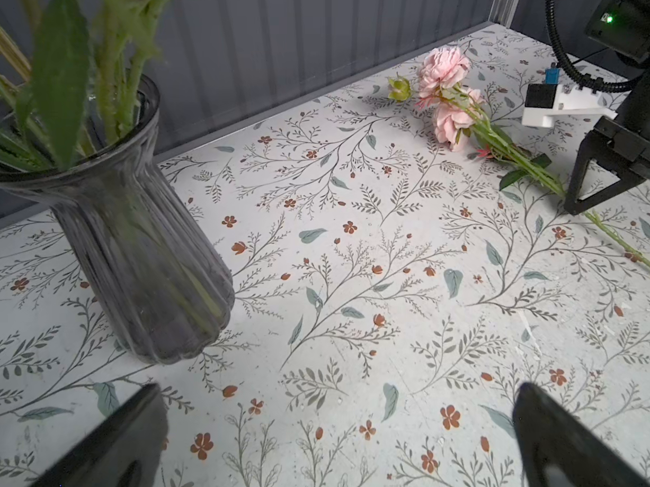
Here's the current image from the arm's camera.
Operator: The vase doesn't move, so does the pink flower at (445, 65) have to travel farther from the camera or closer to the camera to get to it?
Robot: Closer.
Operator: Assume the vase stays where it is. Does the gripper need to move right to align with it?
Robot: No.
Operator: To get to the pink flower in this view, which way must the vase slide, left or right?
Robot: Right.
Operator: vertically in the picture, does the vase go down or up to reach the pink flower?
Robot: Up.
